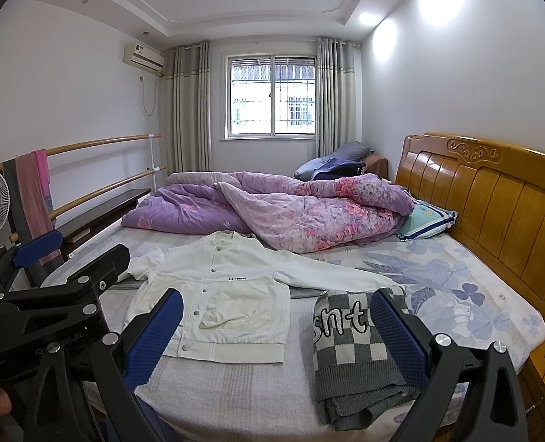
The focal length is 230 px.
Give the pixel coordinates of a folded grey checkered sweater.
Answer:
[355, 354]

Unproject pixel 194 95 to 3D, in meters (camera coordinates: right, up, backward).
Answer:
(-1.172, 1.891, -3.005)

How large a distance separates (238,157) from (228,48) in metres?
1.827

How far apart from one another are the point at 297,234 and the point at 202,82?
3095 mm

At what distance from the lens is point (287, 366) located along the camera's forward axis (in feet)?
1.551

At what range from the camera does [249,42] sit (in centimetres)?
281.2

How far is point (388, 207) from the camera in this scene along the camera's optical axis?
42.37 inches

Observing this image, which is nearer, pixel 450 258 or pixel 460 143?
pixel 450 258

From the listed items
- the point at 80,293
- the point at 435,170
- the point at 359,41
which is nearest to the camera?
the point at 80,293

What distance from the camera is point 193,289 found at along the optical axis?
734 mm

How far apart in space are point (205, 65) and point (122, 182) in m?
2.164

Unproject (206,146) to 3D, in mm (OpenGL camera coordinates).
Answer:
(-985, 1123, -3276)

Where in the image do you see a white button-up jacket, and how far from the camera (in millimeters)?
(218, 301), 686 millimeters

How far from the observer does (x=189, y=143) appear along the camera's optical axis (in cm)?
327.1

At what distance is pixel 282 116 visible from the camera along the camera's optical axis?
3.342 m

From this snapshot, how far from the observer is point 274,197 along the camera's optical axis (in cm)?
126.5

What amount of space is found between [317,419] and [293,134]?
352.6 cm

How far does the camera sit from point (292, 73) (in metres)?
3.098

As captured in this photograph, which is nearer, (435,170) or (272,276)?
(272,276)
